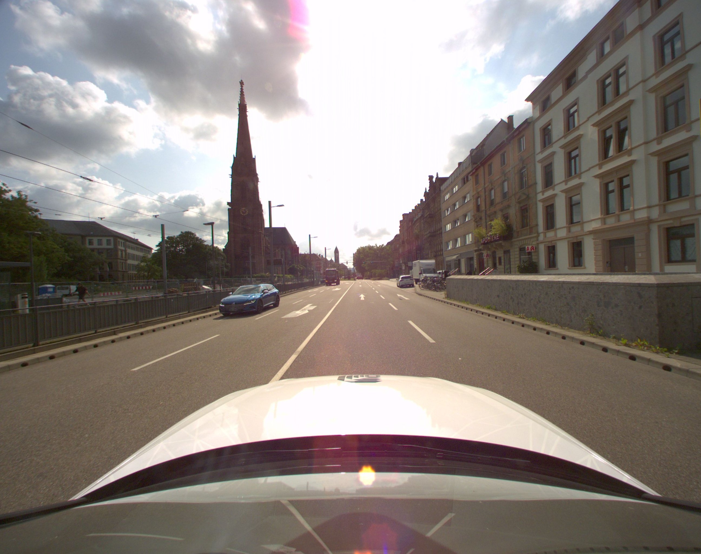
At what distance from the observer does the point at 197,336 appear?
8057 mm

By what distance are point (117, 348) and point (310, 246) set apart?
39227 millimetres

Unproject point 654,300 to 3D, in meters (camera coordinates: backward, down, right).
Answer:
(-5.47, 0.52, 6.23)

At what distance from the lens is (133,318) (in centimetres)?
917

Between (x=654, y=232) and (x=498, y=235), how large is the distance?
1393 centimetres

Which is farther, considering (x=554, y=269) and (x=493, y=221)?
(x=493, y=221)

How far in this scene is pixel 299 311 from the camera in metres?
12.7

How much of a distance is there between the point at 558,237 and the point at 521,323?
18.3 m

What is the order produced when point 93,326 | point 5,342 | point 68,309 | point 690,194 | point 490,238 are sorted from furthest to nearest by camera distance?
point 490,238 → point 690,194 → point 93,326 → point 68,309 → point 5,342

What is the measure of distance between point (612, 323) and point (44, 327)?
10275 mm

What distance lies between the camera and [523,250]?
25.0 m

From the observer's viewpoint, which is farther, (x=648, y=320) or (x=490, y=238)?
(x=490, y=238)

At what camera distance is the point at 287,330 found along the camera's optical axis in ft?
26.4

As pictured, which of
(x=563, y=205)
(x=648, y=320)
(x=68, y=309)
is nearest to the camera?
(x=68, y=309)

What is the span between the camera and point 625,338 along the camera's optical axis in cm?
544

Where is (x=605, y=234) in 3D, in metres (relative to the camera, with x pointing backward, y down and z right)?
(-17.31, -2.66, 16.50)

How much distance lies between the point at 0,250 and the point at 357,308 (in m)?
10.7

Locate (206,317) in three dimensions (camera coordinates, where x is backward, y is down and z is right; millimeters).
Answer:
(-12519, 1987, -7090)

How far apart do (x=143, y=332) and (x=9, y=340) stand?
19.7 ft

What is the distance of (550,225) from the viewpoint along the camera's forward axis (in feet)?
73.4

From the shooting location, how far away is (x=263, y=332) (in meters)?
8.16

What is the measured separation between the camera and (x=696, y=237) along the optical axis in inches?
505

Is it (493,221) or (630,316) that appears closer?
(630,316)
